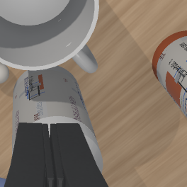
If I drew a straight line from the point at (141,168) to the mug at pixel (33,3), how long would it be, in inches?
About 8.8 inches.
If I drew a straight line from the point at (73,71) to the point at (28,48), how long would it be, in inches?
About 3.8 inches.
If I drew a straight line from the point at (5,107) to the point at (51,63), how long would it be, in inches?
About 5.7 inches.
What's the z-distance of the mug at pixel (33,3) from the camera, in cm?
Looks like 37.7 centimeters.
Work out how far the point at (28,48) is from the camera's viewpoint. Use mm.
Close to 328 millimeters.
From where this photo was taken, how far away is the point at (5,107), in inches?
Approximately 16.6 inches.
